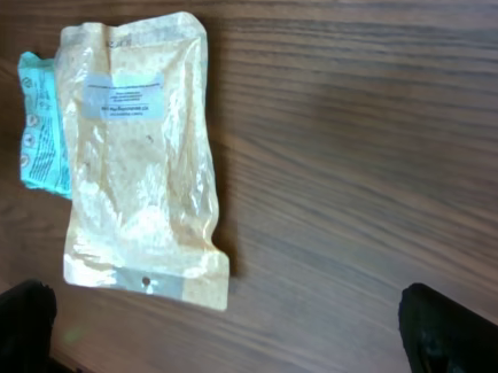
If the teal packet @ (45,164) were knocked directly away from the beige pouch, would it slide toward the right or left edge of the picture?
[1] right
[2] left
[2] left
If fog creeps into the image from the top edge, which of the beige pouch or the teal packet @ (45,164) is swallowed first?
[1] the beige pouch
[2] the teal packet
[1] the beige pouch
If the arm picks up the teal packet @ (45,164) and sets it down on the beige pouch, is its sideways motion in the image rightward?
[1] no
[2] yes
[2] yes
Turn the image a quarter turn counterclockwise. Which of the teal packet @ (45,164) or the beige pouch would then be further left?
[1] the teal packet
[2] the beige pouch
[2] the beige pouch
